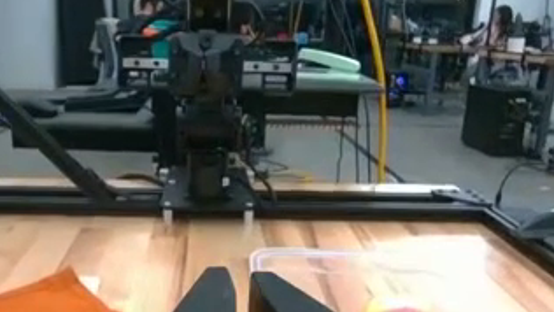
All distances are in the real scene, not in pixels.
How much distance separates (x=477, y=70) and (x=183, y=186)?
4.618 meters

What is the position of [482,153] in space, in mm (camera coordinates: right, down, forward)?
(1556, -8, 4738)

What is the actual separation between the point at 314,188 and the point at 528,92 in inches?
160.67

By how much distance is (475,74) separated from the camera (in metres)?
5.029

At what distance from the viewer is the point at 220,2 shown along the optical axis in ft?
2.015

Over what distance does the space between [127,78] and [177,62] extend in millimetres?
89

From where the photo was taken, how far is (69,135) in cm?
105.1

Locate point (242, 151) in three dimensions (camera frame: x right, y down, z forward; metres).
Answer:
(-0.049, -0.005, 0.783)

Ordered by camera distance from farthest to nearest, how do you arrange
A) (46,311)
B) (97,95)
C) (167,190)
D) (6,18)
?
(6,18)
(97,95)
(167,190)
(46,311)

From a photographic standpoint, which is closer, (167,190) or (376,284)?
(376,284)

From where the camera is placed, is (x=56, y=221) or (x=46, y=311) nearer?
(x=46, y=311)

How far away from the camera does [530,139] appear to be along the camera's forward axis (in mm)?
4556

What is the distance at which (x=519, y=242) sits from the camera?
2.394ft

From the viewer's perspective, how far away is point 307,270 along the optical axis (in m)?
0.611

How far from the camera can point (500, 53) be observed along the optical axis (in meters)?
4.778

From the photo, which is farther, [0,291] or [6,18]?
[6,18]

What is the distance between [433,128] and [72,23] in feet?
11.038

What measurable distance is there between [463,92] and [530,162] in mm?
1342

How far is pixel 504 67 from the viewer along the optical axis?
5006 mm

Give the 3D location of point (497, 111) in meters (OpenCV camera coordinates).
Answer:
(1.643, -0.329, 4.726)

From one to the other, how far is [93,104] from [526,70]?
4.267 metres

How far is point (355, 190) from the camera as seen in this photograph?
0.878 meters

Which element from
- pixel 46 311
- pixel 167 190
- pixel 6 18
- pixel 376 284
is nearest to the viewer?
pixel 46 311
